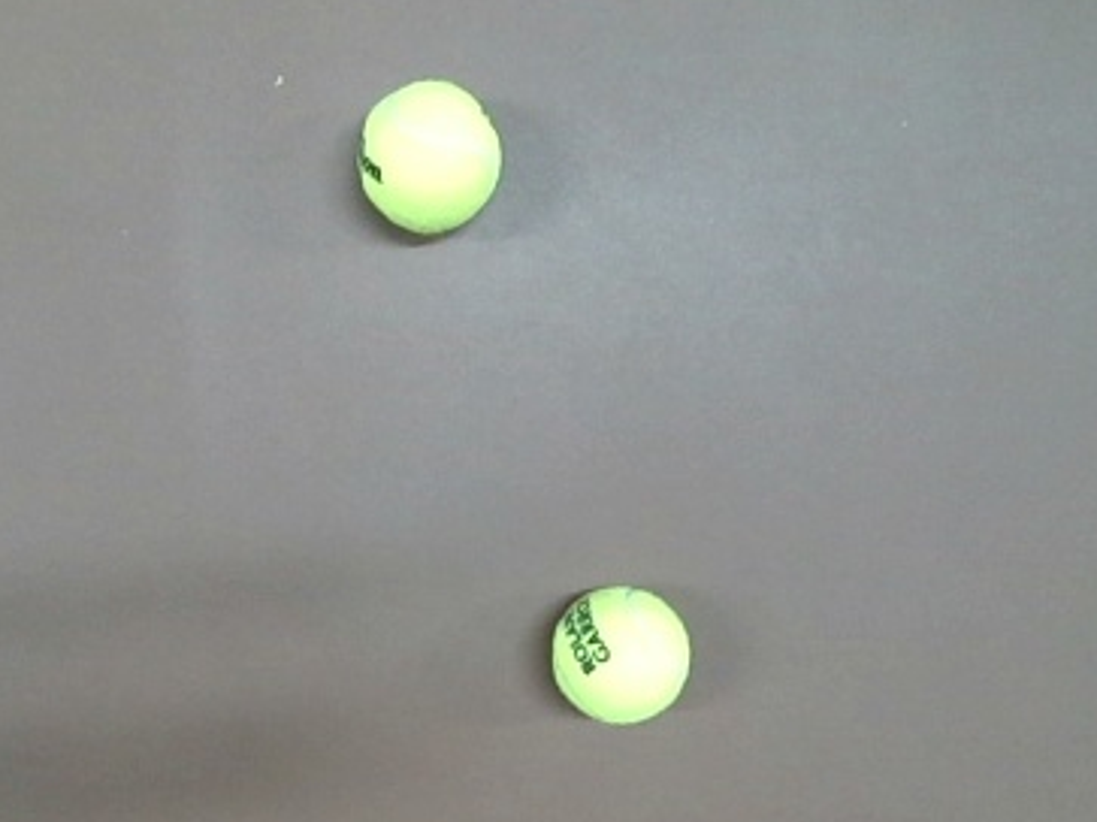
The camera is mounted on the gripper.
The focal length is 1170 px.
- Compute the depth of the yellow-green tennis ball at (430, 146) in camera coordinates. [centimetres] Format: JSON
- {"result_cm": 52.9}
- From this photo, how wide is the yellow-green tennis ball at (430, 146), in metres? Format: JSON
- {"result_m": 0.065}
